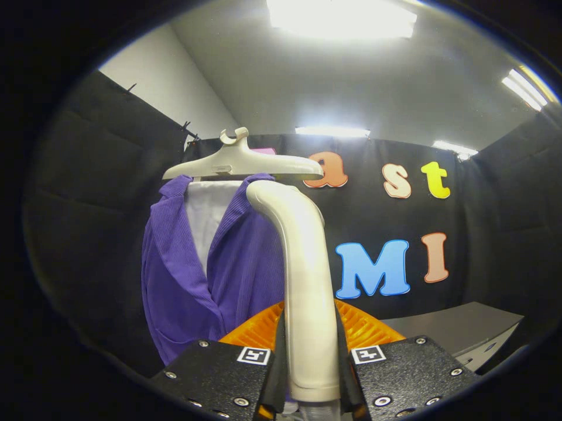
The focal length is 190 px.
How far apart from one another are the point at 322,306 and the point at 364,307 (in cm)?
81.3

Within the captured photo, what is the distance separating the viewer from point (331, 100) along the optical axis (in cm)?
214.1

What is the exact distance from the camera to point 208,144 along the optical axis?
3.657ft

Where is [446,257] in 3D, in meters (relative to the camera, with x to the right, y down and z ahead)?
(0.861, 0.282, 0.699)

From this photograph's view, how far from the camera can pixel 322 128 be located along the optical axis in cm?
280.3

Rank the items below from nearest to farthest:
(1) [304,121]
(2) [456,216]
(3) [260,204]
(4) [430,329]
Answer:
(3) [260,204], (4) [430,329], (2) [456,216], (1) [304,121]

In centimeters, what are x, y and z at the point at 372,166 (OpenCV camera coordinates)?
(49.1, -28.5, 93.9)

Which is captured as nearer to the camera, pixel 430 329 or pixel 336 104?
pixel 430 329

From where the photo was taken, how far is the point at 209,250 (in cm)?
30.7

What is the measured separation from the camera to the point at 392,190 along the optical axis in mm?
875

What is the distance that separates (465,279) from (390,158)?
3.055 ft

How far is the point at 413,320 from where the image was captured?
39.6 centimetres

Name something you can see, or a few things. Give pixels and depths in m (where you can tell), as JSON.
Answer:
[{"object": "cream plastic garment steamer handle", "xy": [308, 280], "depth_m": 0.109}, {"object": "purple ribbed cardigan", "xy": [193, 274], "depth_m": 0.288}, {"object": "cream plastic hanger", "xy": [243, 163]}]

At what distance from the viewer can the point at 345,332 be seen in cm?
7.9

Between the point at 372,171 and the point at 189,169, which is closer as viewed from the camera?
the point at 189,169

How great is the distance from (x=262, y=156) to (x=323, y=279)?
1.149ft

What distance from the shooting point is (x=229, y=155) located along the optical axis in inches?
16.21

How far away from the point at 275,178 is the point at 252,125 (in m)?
2.992
